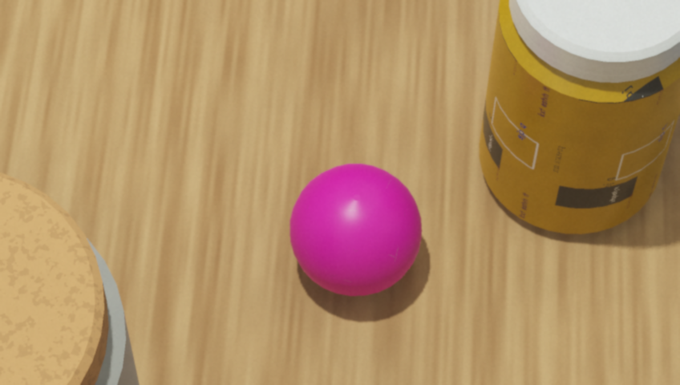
Q: Tell me the distance from the camera to the ball near [355, 229].
A: The depth is 59.0cm.
Q: I need to know if the surface at [240, 257] is closer than 41cm to the camera.
A: no
Q: What's the range from the camera to the surface at [83, 114]?
A: Around 65.7cm.
Q: Judge whether the surface at [613, 56] lies more than 20cm away from the camera.
A: yes
Q: What is the distance between the camera and the surface at [57, 161]?
A: Approximately 64.8cm.
